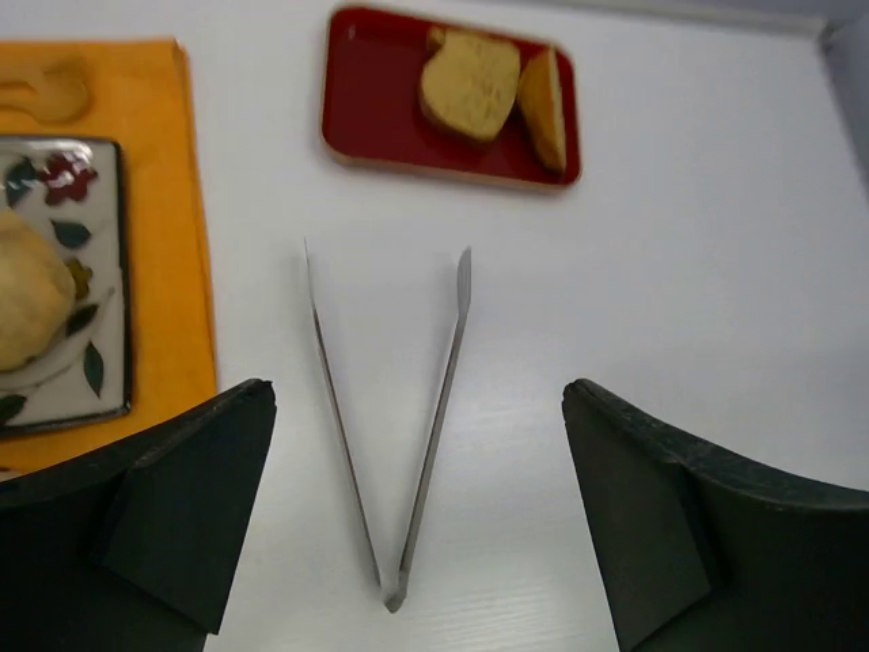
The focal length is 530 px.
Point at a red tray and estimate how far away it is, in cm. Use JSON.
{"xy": [375, 125], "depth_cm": 46.8}
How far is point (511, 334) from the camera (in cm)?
44.7
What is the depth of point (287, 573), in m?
0.360
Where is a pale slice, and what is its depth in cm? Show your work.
Pixel: (469, 82)
Edges: (423, 77), (515, 94)
Size in pixels = sqrt((515 - 423)^2 + (94 - 77)^2) = 94 px
True size ≈ 8.5 cm
Distance from the camera = focal length * true size / size in pixels = 530 * 8.5 / 94 = 47.9 cm
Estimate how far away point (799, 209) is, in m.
0.564
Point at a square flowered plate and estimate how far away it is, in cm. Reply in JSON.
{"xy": [61, 182], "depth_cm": 38.0}
